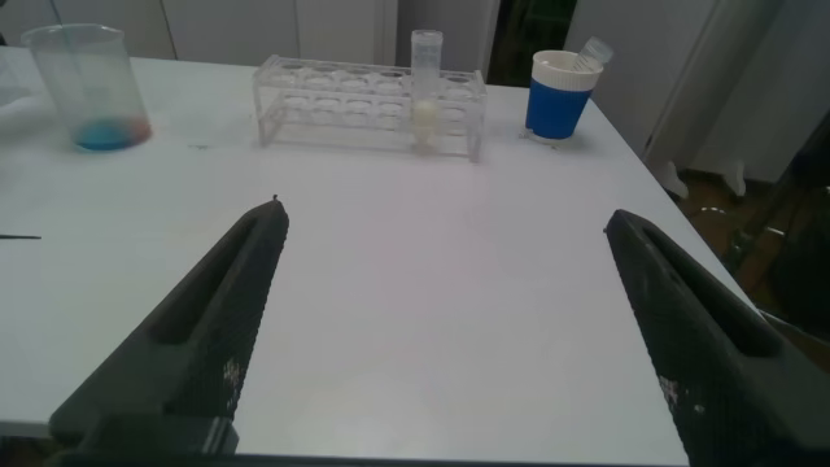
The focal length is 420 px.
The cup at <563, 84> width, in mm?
Looks like 64 mm.
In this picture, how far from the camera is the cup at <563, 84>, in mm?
Its depth is about 454 mm.
